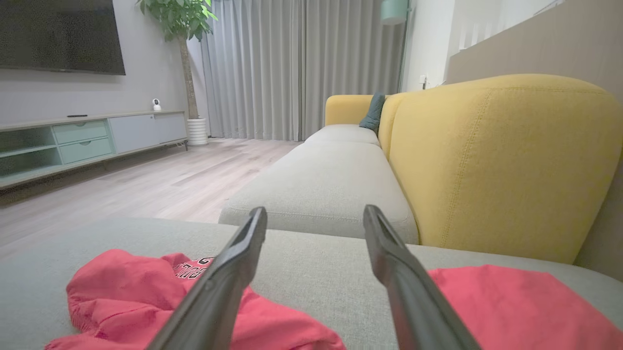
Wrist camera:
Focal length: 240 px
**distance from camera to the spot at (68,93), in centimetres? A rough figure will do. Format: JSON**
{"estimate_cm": 202}

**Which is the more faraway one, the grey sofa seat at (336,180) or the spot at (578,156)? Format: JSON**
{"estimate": "grey sofa seat at (336,180)"}

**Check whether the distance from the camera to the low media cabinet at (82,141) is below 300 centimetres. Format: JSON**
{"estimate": true}

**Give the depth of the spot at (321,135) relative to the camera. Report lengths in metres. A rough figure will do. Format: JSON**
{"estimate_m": 1.92}

